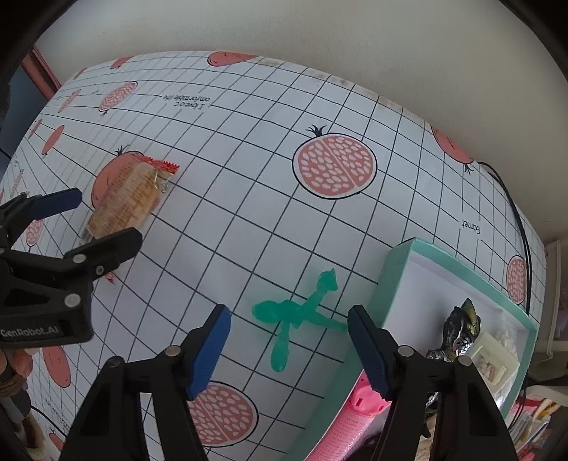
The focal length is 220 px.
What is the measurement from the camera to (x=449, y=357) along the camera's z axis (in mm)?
104

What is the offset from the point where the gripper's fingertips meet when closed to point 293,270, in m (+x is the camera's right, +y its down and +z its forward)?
(0.003, -0.023, 0.010)

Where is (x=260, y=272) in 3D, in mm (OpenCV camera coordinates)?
(-18, 14, 138)

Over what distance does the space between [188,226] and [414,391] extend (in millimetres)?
157

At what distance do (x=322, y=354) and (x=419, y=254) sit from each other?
0.300 ft

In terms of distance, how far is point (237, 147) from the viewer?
6.19 inches

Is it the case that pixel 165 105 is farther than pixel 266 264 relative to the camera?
Yes

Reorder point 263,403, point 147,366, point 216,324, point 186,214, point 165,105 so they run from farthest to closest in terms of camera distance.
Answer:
point 165,105 > point 186,214 > point 263,403 > point 216,324 > point 147,366

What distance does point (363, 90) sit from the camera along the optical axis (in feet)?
0.587

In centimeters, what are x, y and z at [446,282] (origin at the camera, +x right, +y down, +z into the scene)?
(12.2, 2.5, 13.6)

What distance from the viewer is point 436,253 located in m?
0.118

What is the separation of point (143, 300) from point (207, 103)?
18.7 cm

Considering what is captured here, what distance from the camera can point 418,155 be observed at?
0.165 metres

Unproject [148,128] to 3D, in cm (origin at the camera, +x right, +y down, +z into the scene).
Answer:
(-14.0, -12.3, 16.1)

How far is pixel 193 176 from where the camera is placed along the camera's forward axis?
0.151 m

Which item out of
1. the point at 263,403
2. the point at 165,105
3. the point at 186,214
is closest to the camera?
the point at 263,403

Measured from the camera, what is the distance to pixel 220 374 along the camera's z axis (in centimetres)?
12.2

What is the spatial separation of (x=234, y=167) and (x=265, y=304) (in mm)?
102

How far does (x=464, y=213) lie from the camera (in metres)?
0.156

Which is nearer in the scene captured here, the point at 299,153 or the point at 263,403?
the point at 263,403

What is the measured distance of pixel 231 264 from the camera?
138 millimetres

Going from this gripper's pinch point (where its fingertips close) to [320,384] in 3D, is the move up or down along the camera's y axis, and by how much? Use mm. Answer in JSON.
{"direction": "down", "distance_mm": 52}

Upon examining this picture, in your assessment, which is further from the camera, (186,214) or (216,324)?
(186,214)

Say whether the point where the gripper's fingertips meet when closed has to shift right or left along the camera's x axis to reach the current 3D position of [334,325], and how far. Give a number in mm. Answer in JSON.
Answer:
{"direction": "right", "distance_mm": 29}

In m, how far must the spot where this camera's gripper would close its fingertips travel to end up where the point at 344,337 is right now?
0.041

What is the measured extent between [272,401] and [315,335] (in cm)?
5.5

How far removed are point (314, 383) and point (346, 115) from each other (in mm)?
222
